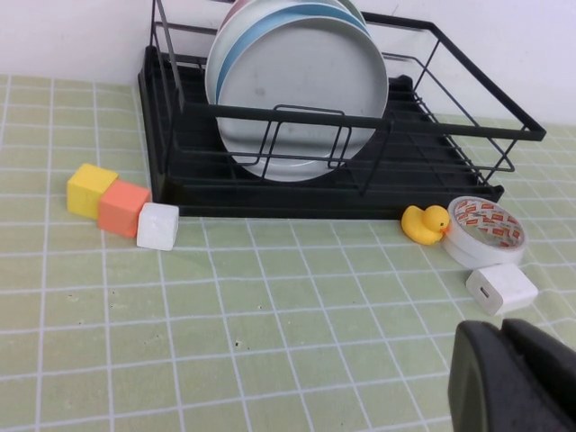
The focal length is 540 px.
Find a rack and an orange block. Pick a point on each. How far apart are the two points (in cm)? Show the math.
Rack: pixel (415, 162), depth ≈ 73.8 cm
Orange block: pixel (121, 204), depth ≈ 49.7 cm
Offset across the image ≈ 33.3 cm
Depth offset = 73.8 − 49.7 = 24.1 cm
Distance = √(offset across the image² + depth offset²) = √(33.3² + 24.1²) = 41.1 cm
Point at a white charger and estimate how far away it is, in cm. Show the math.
Pixel: (502, 290)
Edge pixels: (484, 267), (517, 308)
Size in the image = √((517 − 484)² + (308 − 267)²) = 53 px
Real size ≈ 5.2 cm
Depth = focal length × real size / size in the image = 540 × 5.2 / 53 = 53.0 cm
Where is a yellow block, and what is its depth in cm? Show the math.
Pixel: (91, 180)
Edge pixels: (76, 212), (98, 167)
Size in the image = √((98 − 76)² + (212 − 167)²) = 50 px
Real size ≈ 4.8 cm
Depth = focal length × real size / size in the image = 540 × 4.8 / 50 = 51.8 cm
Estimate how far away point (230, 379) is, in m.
0.430
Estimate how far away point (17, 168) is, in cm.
55.2
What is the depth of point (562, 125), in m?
0.979
